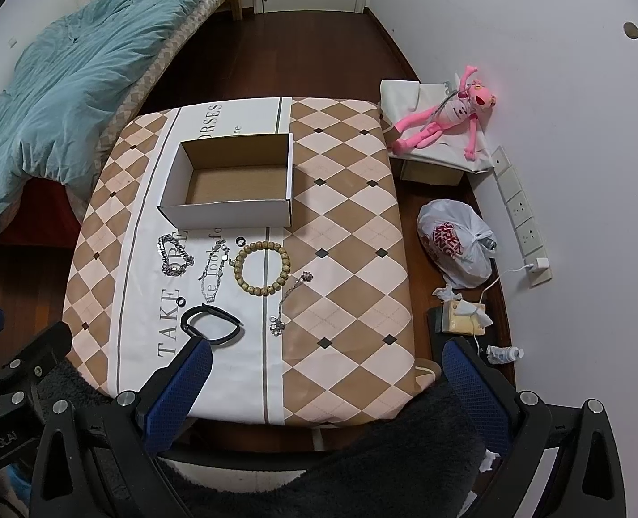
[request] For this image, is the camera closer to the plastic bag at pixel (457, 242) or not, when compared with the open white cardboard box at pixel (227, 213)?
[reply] No.
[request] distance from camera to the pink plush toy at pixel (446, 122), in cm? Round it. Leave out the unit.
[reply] 78
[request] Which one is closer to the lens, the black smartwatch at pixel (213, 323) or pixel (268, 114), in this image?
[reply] black smartwatch at pixel (213, 323)
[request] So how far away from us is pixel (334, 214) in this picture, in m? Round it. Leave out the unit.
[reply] 0.40
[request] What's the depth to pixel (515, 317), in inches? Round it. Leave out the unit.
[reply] 27
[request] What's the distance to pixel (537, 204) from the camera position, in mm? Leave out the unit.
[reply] 562
